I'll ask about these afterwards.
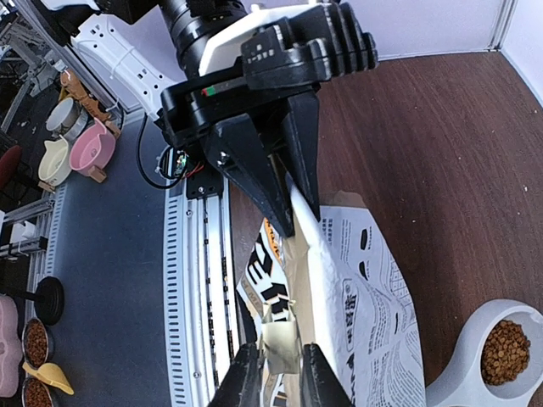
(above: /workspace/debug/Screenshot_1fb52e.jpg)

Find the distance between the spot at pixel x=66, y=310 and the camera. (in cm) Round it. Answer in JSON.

{"result_cm": 47}

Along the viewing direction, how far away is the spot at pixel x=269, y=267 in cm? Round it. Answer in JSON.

{"result_cm": 21}

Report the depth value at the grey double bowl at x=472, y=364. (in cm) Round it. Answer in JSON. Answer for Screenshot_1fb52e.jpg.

{"result_cm": 26}

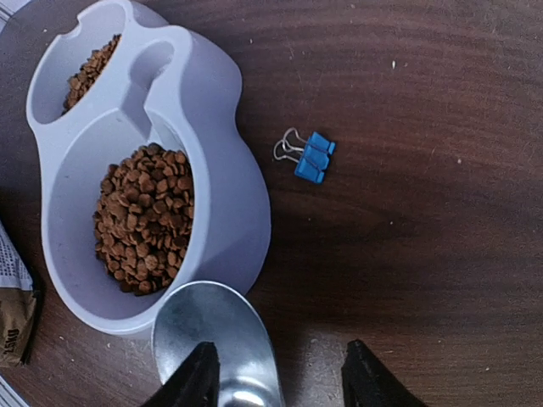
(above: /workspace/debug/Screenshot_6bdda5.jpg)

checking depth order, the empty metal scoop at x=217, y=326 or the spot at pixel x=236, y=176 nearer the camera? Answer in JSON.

{"result": "empty metal scoop at x=217, y=326"}

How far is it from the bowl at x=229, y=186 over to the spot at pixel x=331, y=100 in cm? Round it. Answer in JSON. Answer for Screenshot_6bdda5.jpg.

{"result_cm": 9}

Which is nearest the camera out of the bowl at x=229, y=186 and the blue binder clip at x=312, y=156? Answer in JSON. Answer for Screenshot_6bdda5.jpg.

{"result": "bowl"}

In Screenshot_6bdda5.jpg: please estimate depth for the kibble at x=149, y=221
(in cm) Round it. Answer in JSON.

{"result_cm": 15}

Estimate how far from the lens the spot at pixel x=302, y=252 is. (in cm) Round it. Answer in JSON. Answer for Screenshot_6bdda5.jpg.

{"result_cm": 16}

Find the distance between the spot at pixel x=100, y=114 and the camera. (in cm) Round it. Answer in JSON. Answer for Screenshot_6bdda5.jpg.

{"result_cm": 15}

